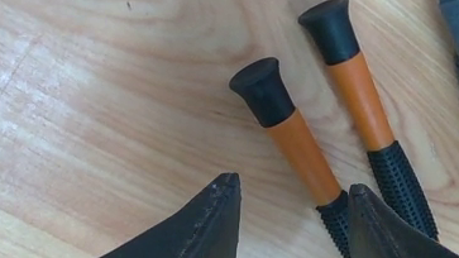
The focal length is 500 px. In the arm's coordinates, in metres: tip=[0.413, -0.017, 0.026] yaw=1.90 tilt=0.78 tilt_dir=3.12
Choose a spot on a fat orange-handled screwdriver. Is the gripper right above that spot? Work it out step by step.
Fat orange-handled screwdriver: pixel (328, 24)
Spot straight below the gripper: (280, 182)
Error right in the image ≈ 0.009 m
Error up in the image ≈ 0.050 m
Image right, in the arm's axes = (cos(yaw), sin(yaw)) = (cos(1.90), sin(1.90)) = (-0.323, 0.946)
Image up, in the arm's axes = (-sin(yaw), cos(yaw)) = (-0.946, -0.323)
Move = error right × image right + error up × image up = 0.009 × (-0.323, 0.946) + 0.050 × (-0.946, -0.323) = (-0.050, -0.008) m
New position = tip + move = (0.413, -0.017) + (-0.050, -0.008) = (0.363, -0.025) m
Distance to move = √((-0.050)² + (-0.008)²) = 0.051 m
Lined up (within 0.02 m)? 0.051 ≥ 0.02, so no
